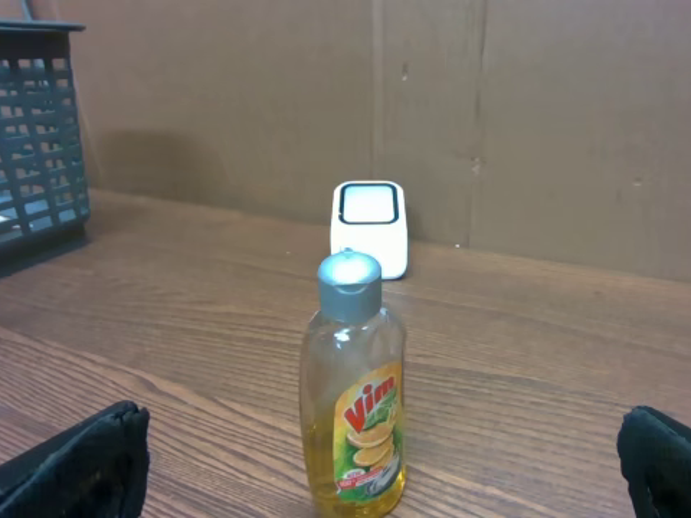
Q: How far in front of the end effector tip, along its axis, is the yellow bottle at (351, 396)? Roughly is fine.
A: Around 4 inches
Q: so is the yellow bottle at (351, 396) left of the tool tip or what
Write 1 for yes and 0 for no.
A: 1
